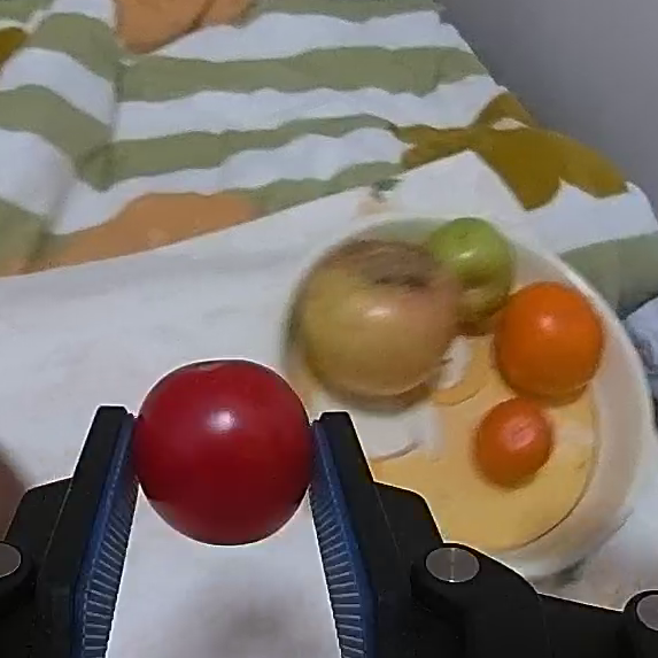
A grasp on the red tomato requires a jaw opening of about 2.9 cm.
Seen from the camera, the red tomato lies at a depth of 10.6 cm.
